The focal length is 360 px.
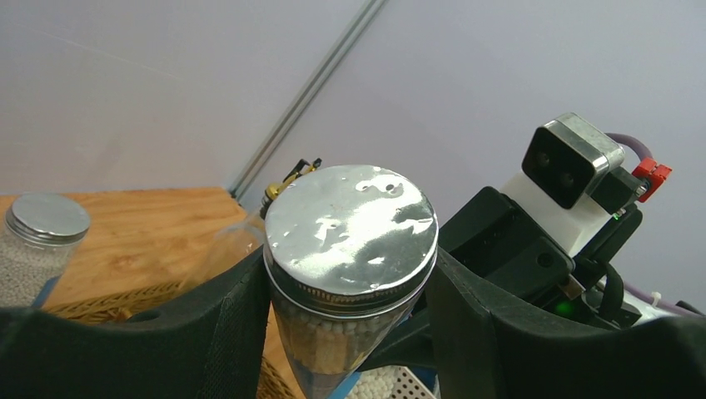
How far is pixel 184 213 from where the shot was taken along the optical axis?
2.319 feet

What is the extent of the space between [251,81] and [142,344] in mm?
727

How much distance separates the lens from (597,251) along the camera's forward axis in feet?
0.88

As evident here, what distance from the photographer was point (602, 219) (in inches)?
8.07

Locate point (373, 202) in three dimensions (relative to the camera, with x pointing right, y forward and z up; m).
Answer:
(0.005, 0.116, 0.000)

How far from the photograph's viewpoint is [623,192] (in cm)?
18.6

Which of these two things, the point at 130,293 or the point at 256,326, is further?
the point at 130,293

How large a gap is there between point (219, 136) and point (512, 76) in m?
0.62

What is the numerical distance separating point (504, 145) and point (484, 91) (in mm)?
123

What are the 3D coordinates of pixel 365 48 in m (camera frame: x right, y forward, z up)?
(0.013, 0.823, 0.356)

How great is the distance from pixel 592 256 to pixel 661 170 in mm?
95

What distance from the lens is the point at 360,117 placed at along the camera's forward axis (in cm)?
84.2

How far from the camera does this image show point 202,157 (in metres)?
0.75

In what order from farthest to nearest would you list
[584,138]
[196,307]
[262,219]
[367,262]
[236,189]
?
[236,189]
[262,219]
[584,138]
[367,262]
[196,307]

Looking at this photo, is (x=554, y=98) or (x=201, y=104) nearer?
(x=201, y=104)

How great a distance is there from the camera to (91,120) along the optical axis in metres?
0.50

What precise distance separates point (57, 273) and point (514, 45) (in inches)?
32.11

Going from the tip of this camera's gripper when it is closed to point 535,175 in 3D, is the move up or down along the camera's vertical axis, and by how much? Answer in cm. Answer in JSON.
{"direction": "up", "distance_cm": 3.5}

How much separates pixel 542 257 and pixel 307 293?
0.15m

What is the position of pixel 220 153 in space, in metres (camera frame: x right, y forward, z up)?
(-0.307, 0.792, 0.110)

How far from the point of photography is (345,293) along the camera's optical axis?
0.304 ft

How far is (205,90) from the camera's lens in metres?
0.62

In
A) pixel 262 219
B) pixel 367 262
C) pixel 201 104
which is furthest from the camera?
pixel 201 104

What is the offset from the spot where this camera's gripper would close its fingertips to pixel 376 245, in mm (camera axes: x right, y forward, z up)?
(6, -45, 6)

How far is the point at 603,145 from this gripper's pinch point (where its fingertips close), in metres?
0.14

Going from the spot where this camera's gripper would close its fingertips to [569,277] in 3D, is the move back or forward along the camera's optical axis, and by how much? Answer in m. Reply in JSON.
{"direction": "forward", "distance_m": 0.049}

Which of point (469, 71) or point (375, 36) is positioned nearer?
point (469, 71)
